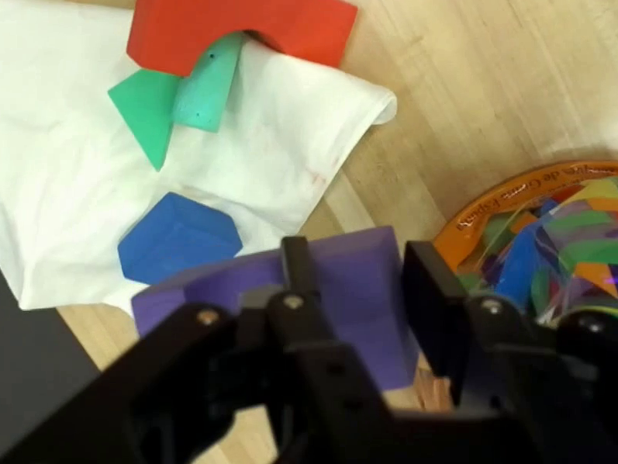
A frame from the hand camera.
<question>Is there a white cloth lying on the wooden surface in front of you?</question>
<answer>Yes, a white cloth is lying on the wooden surface.</answer>
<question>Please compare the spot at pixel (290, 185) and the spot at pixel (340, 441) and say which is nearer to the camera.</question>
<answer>The spot at pixel (340, 441).</answer>
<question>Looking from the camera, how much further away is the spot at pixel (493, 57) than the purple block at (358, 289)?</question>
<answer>~28.4 cm.</answer>
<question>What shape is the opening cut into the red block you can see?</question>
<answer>A rounded arch</answer>
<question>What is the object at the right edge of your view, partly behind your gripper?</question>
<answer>It is a round, orange-rimmed container with a colourful pattern of strips.</answer>
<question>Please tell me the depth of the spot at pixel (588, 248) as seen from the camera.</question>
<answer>~32.5 cm.</answer>
